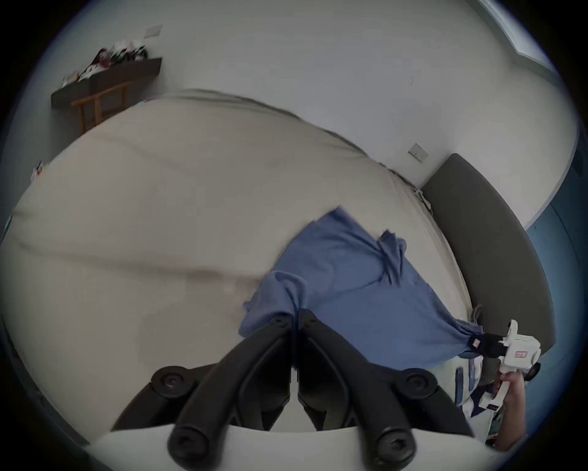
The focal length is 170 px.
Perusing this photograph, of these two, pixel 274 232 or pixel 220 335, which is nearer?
pixel 220 335

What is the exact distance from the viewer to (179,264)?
22.2 cm

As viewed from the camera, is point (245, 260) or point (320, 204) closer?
point (245, 260)

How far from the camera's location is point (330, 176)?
0.590 metres

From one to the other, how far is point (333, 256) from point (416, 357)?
0.315m

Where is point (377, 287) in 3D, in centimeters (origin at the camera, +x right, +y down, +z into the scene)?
(19.0, 11.7, 35.6)

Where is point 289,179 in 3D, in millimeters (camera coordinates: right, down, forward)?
(-14, -157, 468)

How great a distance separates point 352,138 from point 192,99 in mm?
1018

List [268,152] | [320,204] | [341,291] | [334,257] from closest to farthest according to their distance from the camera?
[341,291] < [334,257] < [320,204] < [268,152]

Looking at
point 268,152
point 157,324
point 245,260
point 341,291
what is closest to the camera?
point 157,324

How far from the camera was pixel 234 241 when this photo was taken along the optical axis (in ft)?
0.944

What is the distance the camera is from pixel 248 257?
0.281 meters

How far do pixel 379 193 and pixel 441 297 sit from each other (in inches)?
20.06

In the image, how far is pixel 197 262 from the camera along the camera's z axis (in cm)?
23.7

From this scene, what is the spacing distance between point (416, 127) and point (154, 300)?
1510 mm

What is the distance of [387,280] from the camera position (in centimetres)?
38.7

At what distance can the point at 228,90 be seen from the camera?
81.8cm

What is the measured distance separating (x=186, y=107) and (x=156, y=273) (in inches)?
30.63

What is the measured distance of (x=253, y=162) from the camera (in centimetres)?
45.6

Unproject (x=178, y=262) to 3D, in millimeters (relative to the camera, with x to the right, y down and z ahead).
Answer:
(-174, 40, 223)

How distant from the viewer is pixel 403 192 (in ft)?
3.045

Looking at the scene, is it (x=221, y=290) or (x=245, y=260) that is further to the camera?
(x=245, y=260)

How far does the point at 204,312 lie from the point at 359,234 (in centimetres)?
37.5
